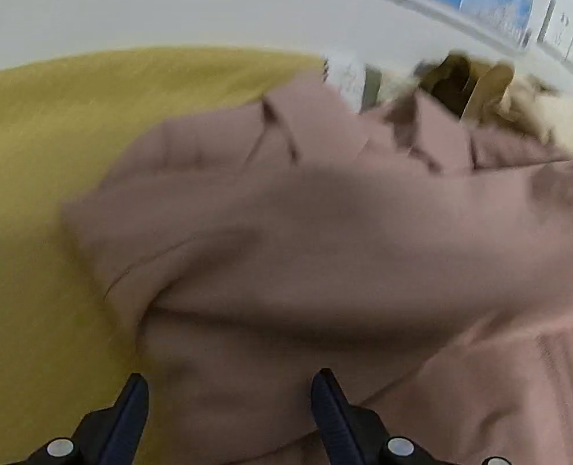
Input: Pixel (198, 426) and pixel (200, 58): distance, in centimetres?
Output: Pixel (200, 58) lies at a distance from pixel (198, 426) of about 30.3 cm.
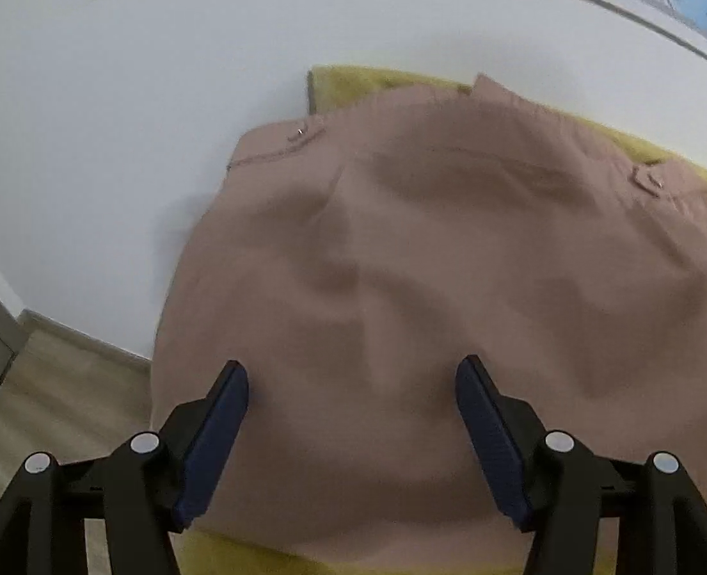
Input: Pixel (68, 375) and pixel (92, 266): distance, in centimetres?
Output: Pixel (92, 266) lies at a distance from pixel (68, 375) of about 47.8 cm.
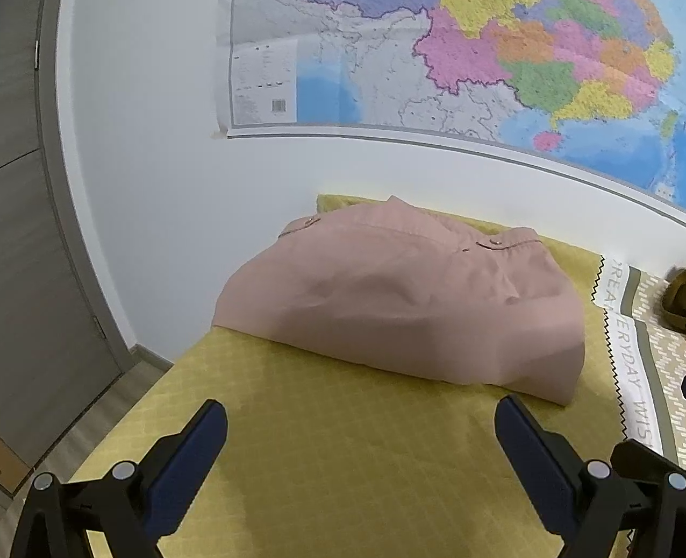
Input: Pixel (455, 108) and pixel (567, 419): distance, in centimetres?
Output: Pixel (567, 419) lies at a distance from pixel (455, 108) of about 38.0 cm.
